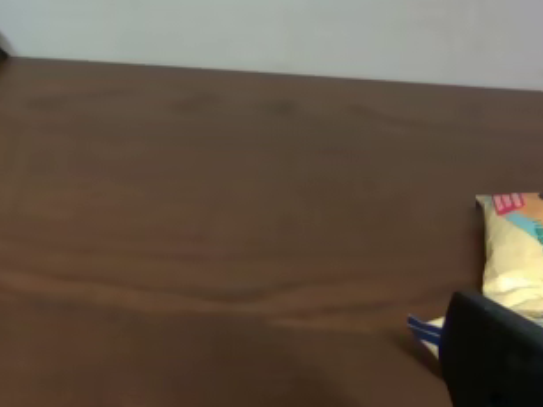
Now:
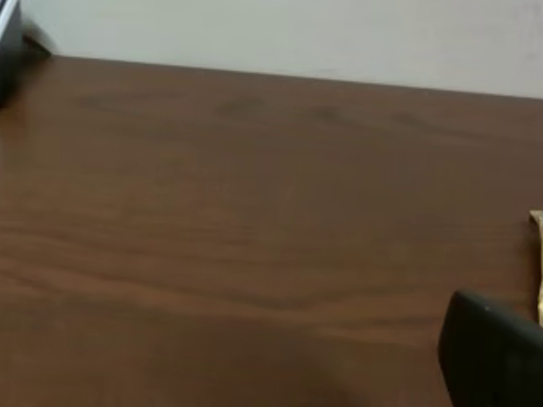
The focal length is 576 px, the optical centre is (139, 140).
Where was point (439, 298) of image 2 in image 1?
[391, 285]
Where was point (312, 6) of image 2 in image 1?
[265, 2]
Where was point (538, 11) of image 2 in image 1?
[481, 4]
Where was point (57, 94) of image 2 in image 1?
[14, 96]
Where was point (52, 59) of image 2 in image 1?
[9, 60]
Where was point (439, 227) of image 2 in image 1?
[389, 215]
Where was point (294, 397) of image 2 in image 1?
[248, 386]
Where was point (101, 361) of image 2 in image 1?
[57, 361]
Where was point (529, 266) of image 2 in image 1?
[474, 249]
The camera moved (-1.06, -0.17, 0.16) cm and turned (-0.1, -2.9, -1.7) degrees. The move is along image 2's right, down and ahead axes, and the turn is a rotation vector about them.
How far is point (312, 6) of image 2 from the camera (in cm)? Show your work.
In image 1: (265, 2)
Lens distortion: small
Without the rotation = (265, 2) rotated by (0.1, 2.9, 1.7) degrees = (300, 3)
Disparity in x = 300 − 312 = -12 px
Pixels from centre = 300 − 139 = 161 px
Depth = (focal length × move right − pixels from centre × move ahead) ÷ disparity = (576 × (-1.06) − 161 × 0.16) ÷ (-12) = (-610.56 − 25.76) ÷ (-12) = -636.32 ÷ (-12) = 53.0 cm
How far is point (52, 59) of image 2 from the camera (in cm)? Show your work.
In image 1: (9, 60)
Lens distortion: small
Without the rotation = (9, 60) rotated by (0.1, 2.9, 1.7) degrees = (42, 56)
Disparity in x = 42 − 52 = -10 px
Pixels from centre = 42 − 139 = -97 px
Depth = (focal length × move right − pixels from centre × move ahead) ÷ disparity = (576 × (-1.06) − (-97) × 0.16) ÷ (-10) = (-610.56 − (-15.52)) ÷ (-10) = -595.04 ÷ (-10) = 59.5 cm
